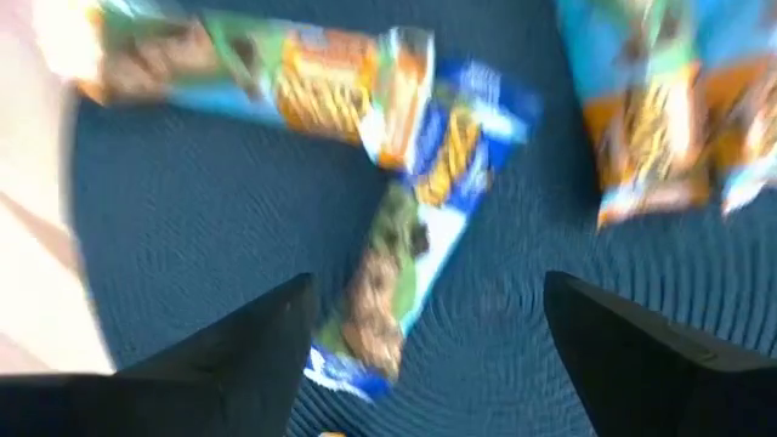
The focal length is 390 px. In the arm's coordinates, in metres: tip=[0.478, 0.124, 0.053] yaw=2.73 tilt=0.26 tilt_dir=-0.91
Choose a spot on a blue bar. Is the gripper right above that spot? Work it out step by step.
Blue bar: at (419, 231)
Where the gripper would land: (446, 248)
Error right in the picture ≈ -0.009 m
Error up in the picture ≈ 0.006 m
Picture right, in the arm's axes = (cos(yaw), sin(yaw)) = (cos(2.73), sin(2.73)) = (-0.916, 0.400)
Picture up, in the arm's axes = (-sin(yaw), cos(yaw)) = (-0.400, -0.916)
Move = error right · picture right + error up · picture up = -0.009 · (-0.916, 0.400) + 0.006 · (-0.400, -0.916) = (0.006, -0.009) m
Target = tip + move = (0.478, 0.124) + (0.006, -0.009) = (0.484, 0.115) m
Distance to move = √(0.006² + (-0.009)²) = 0.011 m
Lined up (within 0.02 m)? 0.011 < 0.02, so yes
